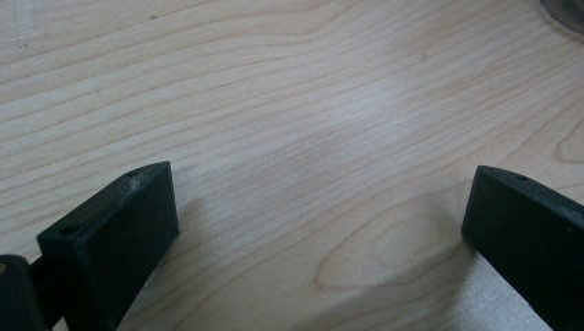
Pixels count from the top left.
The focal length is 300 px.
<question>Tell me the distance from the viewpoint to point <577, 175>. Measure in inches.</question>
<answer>4.1 inches</answer>
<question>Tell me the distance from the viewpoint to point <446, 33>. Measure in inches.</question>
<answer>5.2 inches</answer>
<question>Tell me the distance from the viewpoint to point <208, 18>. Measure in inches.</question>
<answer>5.4 inches</answer>
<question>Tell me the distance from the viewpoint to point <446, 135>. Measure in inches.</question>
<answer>4.4 inches</answer>
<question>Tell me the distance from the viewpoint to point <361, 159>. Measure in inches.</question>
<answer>4.2 inches</answer>
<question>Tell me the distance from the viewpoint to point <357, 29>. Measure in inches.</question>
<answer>5.3 inches</answer>
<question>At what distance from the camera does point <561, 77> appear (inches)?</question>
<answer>4.9 inches</answer>
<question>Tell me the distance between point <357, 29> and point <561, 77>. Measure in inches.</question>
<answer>3.4 inches</answer>
